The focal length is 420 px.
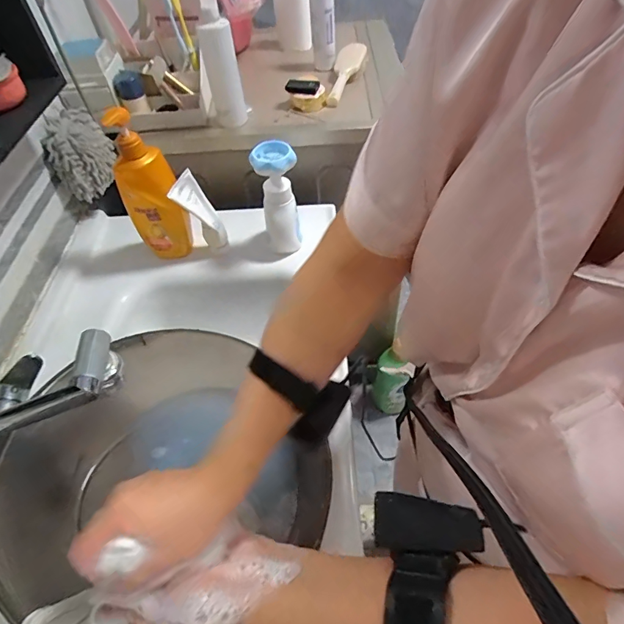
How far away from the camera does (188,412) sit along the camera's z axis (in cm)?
64.6

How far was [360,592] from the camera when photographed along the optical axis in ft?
0.89

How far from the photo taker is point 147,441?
2.008 feet

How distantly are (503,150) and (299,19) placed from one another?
1019mm

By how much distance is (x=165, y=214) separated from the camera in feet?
2.31

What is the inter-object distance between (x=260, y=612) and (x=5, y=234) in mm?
630

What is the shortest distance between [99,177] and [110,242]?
0.12 metres

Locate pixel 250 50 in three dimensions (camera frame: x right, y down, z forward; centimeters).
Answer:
(-15.5, -65.4, 105.6)

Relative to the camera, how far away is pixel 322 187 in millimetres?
906

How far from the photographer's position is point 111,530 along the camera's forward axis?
29.4 centimetres

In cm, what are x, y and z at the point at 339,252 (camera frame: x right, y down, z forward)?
(2.3, -4.9, 34.6)

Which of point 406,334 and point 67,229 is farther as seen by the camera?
point 67,229

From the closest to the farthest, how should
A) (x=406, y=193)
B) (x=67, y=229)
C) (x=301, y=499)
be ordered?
(x=406, y=193) < (x=301, y=499) < (x=67, y=229)

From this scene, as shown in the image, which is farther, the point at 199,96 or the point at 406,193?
the point at 199,96

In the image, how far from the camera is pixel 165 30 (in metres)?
0.82

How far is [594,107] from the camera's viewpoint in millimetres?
163

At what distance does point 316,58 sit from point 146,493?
40.06 inches

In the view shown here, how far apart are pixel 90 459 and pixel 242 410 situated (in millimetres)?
353

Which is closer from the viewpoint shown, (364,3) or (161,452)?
(161,452)

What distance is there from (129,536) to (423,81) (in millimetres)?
352

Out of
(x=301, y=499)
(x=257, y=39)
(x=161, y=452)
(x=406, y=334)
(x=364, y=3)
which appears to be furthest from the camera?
(x=364, y=3)

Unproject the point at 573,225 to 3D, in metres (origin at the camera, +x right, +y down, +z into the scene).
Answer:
(0.111, -0.037, 0.179)

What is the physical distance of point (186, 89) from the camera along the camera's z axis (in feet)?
2.77
